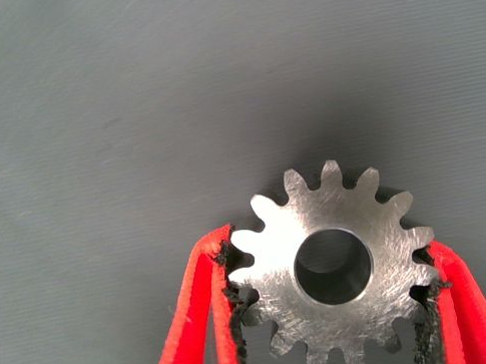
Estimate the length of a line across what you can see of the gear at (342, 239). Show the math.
Physical size ≈ 4.1 cm
Endpoints: (282, 354), (378, 173)
Size in pixels = √((378 - 282)² + (354 - 173)²) = 205 px
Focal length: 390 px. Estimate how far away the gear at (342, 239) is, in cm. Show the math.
Depth = focal length · physical size / size in pixels = 390 · 4.1 / 205 = 7.8 cm
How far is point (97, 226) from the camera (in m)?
0.105
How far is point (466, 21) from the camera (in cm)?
10.8
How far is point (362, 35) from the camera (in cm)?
10.7
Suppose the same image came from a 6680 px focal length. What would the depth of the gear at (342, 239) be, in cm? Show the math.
Depth = focal length · physical size / size in pixels = 6680 · 4.1 / 205 = 133.6 cm
